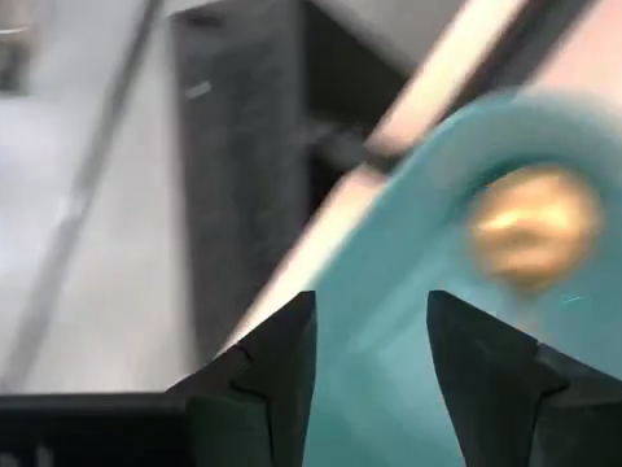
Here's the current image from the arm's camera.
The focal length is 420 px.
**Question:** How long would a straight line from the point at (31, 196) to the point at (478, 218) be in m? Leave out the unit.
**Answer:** 2.31

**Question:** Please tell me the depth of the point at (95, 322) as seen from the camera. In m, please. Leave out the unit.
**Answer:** 1.87

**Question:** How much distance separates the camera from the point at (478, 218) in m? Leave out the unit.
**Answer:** 0.18

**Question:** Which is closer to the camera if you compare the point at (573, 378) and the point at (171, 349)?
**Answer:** point at (573, 378)

